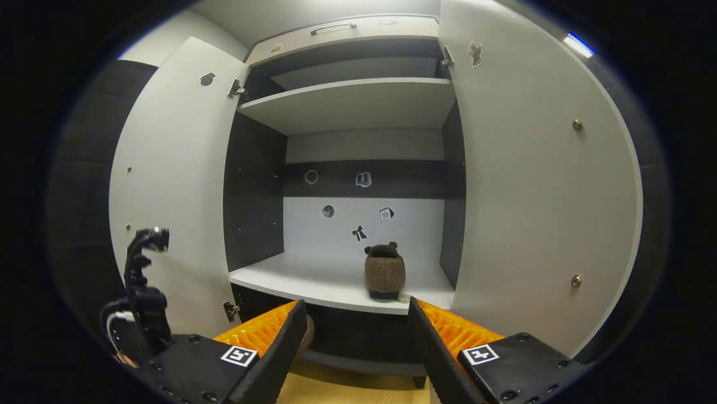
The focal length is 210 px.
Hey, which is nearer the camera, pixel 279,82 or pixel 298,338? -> Pixel 298,338
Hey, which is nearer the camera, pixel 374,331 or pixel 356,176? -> Pixel 374,331
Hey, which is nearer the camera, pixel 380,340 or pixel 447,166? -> Pixel 380,340
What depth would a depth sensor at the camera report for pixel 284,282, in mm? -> 402 mm
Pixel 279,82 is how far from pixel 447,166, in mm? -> 590 mm
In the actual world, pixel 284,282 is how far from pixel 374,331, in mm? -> 293 mm
